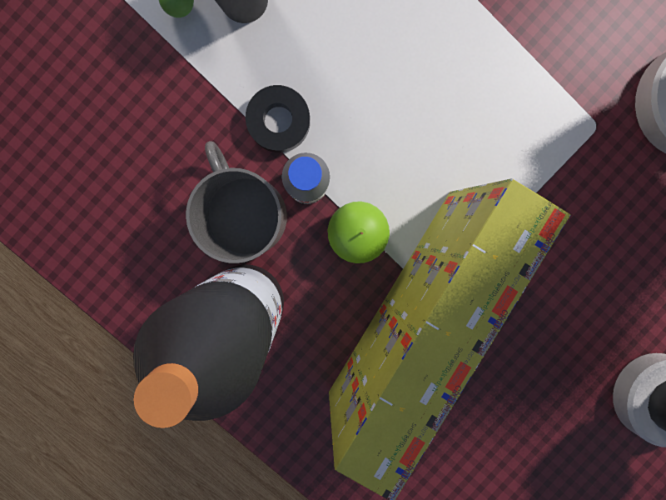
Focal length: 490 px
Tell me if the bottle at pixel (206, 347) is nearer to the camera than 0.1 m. nope
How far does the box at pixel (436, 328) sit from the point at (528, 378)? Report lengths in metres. The real-world distance between the point at (528, 378) and the box at pixel (436, 328) is approximately 0.263 m.
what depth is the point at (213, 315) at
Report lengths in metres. In this image, the depth of the point at (213, 315) is roughly 0.322 m.
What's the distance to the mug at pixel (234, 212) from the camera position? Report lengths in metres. From where the picture was taken, the mug at pixel (234, 212) is about 0.560 m away.
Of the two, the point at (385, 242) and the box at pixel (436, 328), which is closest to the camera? In the comparison between the point at (385, 242) and the box at pixel (436, 328), the closer to the camera is the box at pixel (436, 328).
